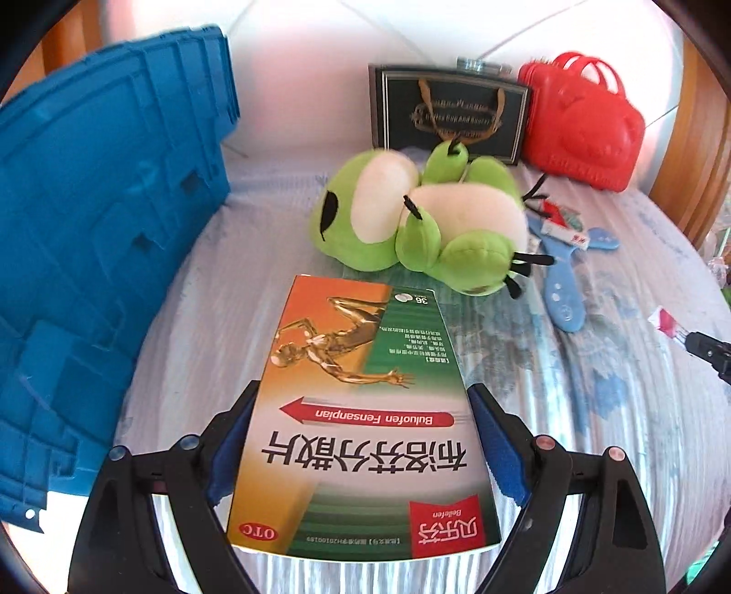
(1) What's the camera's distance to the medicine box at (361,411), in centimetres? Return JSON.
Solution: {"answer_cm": 8.6}
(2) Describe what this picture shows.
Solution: A black gripper holds an orange and green box above a pale cloth-covered surface, with a green plush toy, a black gift bag, a red case and a big blue plastic container around it.
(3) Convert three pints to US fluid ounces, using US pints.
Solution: 48 fluid ounces
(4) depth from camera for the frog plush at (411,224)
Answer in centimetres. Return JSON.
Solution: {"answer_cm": 20.1}
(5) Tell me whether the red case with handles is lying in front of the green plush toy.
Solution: No, the red case is behind the green plush toy.
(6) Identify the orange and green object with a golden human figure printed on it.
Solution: It is a box of medicine.
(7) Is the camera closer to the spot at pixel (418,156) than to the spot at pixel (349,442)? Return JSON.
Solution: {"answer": false}
